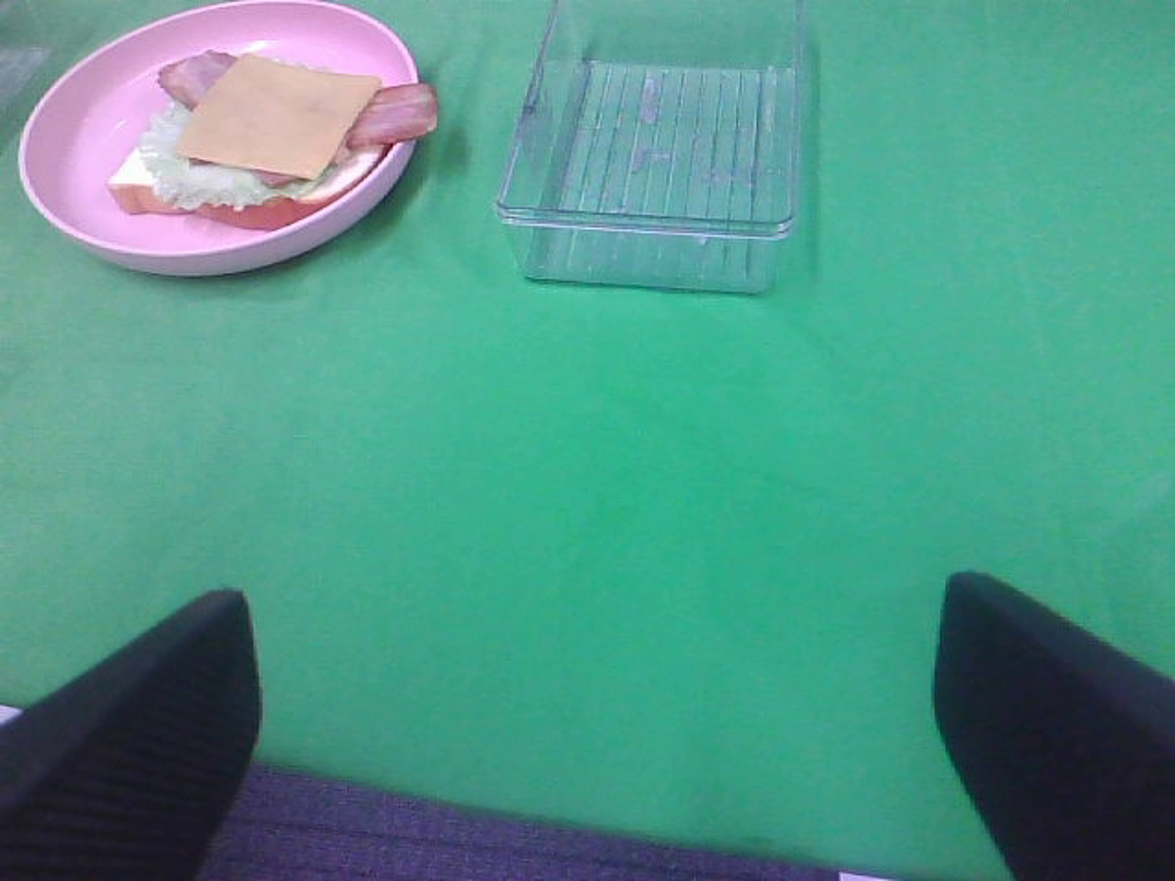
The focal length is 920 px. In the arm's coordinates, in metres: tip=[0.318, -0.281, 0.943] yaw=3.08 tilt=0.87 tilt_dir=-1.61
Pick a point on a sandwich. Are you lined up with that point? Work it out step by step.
Sandwich: at (263, 142)
Spot straight below the gripper: (592, 809)
Gap right in the picture ≈ -0.152 m
Gap up in the picture ≈ 0.291 m
Picture right, in the arm's axes = (cos(yaw), sin(yaw)) = (cos(3.08), sin(3.08)) = (-0.998, 0.062)
Picture up, in the arm's axes = (-sin(yaw), cos(yaw)) = (-0.062, -0.998)
Move = gap right × picture right + gap up × picture up = -0.152 × (-0.998, 0.062) + 0.291 × (-0.062, -0.998) = (0.134, -0.300) m
Goal = tip + move = (0.318, -0.281) + (0.134, -0.300) = (0.452, -0.581) m
Distance to move = √(0.134² + (-0.300)²) = 0.329 m
Lined up (within 0.02 m)? 0.329 ≥ 0.02, so no
